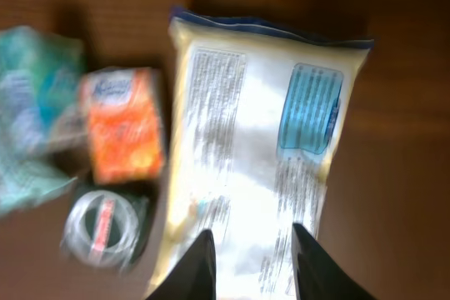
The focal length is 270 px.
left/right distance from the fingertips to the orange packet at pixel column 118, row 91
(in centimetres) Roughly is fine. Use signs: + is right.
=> -9
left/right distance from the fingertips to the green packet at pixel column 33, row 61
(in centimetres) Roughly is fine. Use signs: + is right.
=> -13
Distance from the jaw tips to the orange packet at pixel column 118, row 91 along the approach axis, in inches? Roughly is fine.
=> 5
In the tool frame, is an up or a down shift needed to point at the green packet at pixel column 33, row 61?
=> up
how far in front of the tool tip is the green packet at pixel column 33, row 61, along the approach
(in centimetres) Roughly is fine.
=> 10
